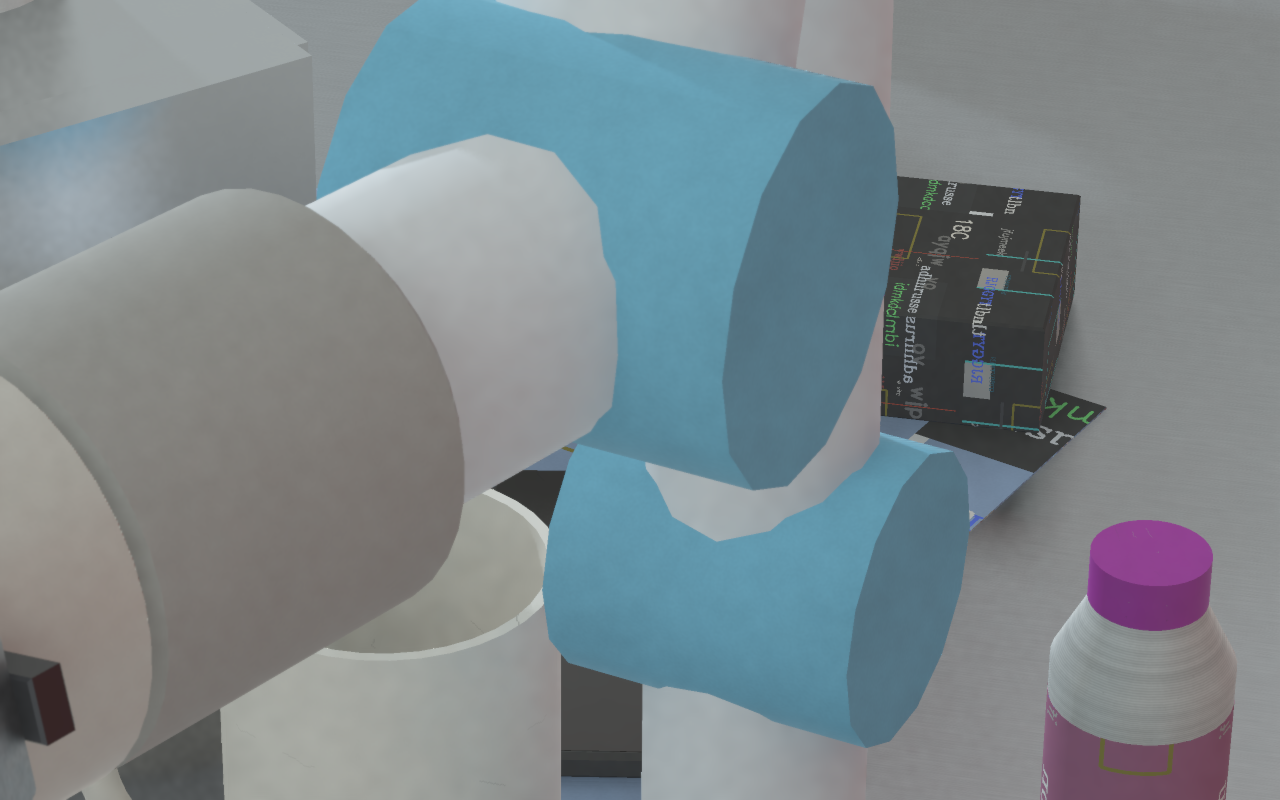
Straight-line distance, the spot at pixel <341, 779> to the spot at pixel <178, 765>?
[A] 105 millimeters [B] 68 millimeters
[A] 105 millimeters
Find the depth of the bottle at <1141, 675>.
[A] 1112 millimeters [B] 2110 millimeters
[A] 1112 millimeters
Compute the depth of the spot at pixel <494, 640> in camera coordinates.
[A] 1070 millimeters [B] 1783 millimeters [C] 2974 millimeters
[A] 1070 millimeters
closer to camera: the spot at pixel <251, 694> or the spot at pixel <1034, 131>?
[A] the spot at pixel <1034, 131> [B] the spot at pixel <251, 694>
[B] the spot at pixel <251, 694>
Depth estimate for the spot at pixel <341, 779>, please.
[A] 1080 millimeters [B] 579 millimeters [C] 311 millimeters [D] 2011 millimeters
[A] 1080 millimeters
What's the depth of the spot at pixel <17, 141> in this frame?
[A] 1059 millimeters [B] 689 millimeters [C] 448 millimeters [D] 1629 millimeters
[A] 1059 millimeters
